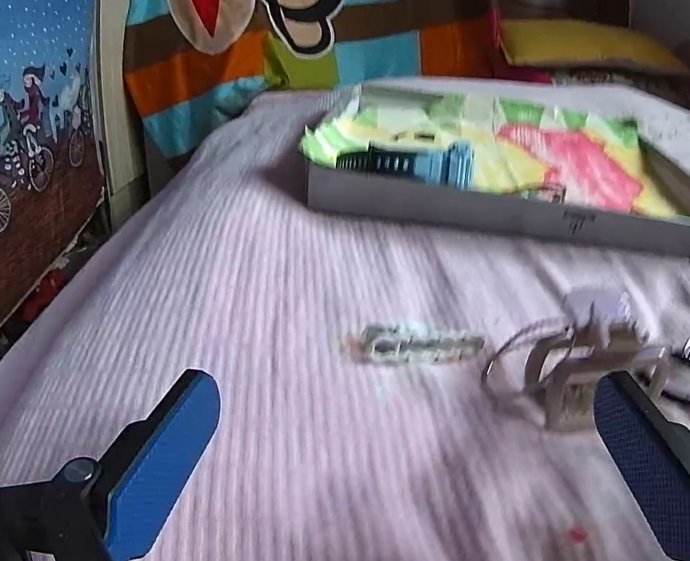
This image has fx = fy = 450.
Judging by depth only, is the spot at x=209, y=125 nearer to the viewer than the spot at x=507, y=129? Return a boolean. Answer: false
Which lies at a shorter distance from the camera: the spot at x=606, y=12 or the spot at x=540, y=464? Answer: the spot at x=540, y=464
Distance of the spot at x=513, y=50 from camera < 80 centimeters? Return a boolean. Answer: false
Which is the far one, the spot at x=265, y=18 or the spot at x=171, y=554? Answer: the spot at x=265, y=18
